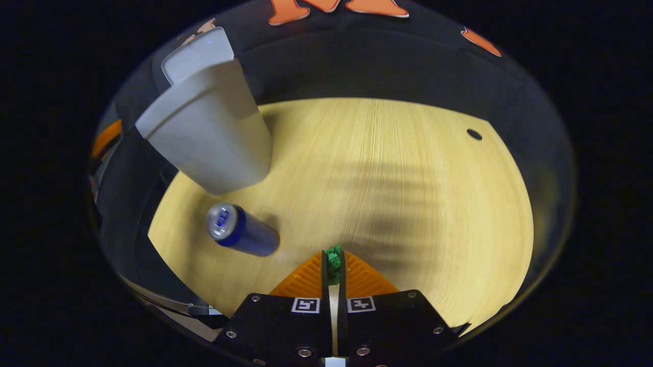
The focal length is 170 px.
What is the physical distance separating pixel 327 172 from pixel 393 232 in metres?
0.17

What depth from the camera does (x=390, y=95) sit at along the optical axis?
43.6 centimetres

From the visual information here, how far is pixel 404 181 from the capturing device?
0.896 ft

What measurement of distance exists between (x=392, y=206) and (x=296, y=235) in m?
0.16

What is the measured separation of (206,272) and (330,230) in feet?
0.96

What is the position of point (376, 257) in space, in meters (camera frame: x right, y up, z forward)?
(0.070, -0.113, 0.210)

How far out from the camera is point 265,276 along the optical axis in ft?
0.71

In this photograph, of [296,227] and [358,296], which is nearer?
[358,296]

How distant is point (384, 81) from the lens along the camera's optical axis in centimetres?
39.6

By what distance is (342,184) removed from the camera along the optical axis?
29.2cm

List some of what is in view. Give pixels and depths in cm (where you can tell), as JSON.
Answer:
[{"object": "wooden table", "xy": [408, 194], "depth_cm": 25.6}, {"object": "can", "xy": [241, 236]}, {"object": "bin", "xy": [211, 140]}]

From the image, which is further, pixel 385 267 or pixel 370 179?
pixel 370 179

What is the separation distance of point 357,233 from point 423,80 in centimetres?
54.5

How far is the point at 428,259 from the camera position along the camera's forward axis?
18.9 cm

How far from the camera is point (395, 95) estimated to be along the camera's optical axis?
0.43m

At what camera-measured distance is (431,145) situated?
0.31 metres

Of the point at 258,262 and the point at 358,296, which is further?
the point at 258,262

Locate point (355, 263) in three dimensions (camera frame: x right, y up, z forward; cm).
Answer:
(2.3, -6.8, 11.7)
